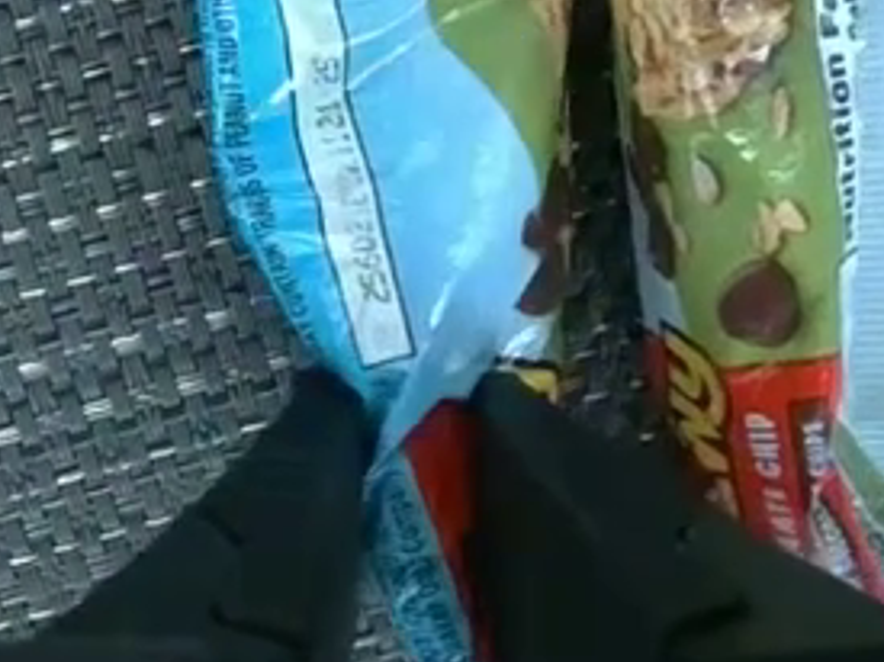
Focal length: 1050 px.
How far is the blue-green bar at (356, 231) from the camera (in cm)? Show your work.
Actual size: about 2.8 cm
Endpoints: (239, 231), (541, 231)
Apparent size = 541 - 239 = 302 px
Depth = focal length * actual size / apparent size = 1050 * 2.8 / 302 = 9.7 cm
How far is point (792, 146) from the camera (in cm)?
8.9
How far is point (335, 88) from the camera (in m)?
0.093
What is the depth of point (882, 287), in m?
0.111
